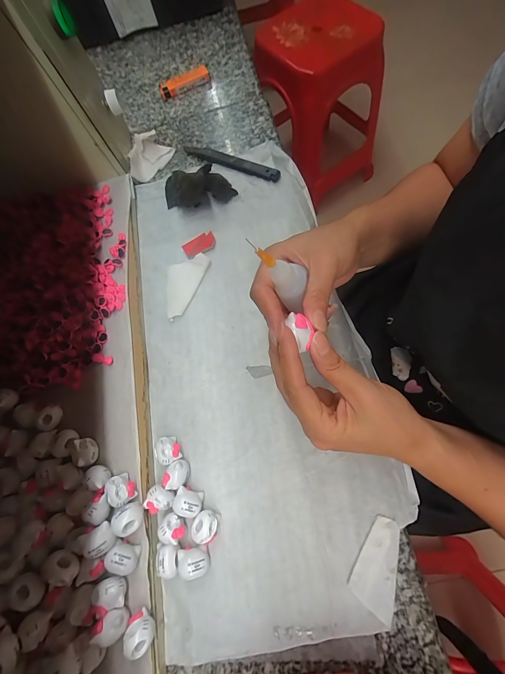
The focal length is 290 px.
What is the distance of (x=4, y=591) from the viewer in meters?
0.232

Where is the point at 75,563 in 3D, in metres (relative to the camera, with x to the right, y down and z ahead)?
(-0.141, 0.180, 0.234)

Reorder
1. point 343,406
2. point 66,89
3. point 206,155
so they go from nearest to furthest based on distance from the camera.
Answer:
point 343,406
point 66,89
point 206,155

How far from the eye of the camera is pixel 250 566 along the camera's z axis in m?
0.250

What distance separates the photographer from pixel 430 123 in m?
1.596

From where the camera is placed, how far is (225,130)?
418 mm

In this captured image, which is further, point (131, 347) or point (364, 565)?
point (131, 347)

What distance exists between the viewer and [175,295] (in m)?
0.338

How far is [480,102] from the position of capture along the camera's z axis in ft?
0.817

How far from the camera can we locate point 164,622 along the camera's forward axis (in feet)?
0.812

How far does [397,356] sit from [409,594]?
0.673 feet

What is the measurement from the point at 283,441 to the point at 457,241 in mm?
213

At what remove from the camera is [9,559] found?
0.783ft

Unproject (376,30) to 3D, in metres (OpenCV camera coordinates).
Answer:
(0.360, -0.885, 0.850)

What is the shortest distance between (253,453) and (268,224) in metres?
0.259

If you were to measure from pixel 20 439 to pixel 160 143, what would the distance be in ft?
1.355

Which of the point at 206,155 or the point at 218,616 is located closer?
the point at 218,616

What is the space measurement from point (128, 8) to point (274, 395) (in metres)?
0.665

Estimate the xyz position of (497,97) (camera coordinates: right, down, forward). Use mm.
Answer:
(193, -188, 231)

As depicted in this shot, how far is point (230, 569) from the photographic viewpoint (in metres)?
0.253

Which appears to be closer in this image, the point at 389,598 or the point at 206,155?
the point at 389,598

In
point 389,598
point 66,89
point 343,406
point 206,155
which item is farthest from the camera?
point 206,155

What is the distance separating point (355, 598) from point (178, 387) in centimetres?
23.4
